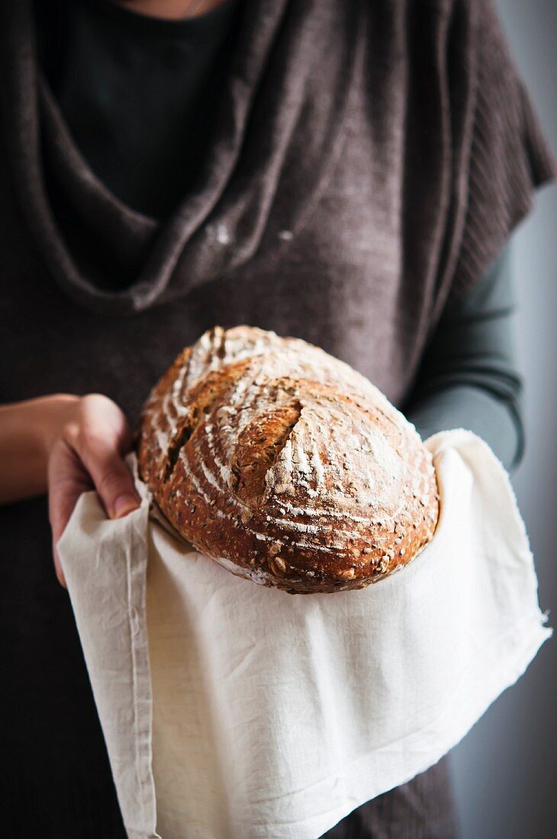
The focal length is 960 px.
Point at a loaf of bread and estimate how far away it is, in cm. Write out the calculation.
Location: (286, 464)
Opposite edges: (155, 387), (422, 545)
Size in pixels = sqrt((422 - 155)**2 + (545 - 387)**2) = 310 px
Real size ~ 21.5 cm
Depth = focal length * real size / size in pixels = 960 * 21.5 / 310 = 66.6 cm
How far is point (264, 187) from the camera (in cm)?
91.0
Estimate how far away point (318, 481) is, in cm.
63.8
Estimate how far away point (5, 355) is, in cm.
91.1
